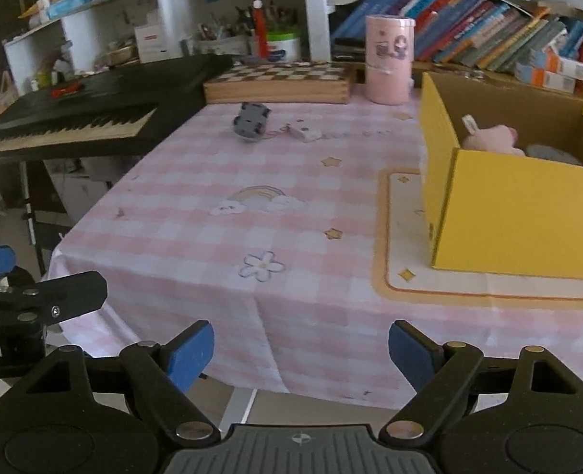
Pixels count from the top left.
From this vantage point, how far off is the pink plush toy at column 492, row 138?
Roughly 0.323 metres.
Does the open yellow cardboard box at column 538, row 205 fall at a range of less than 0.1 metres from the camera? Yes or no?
No.
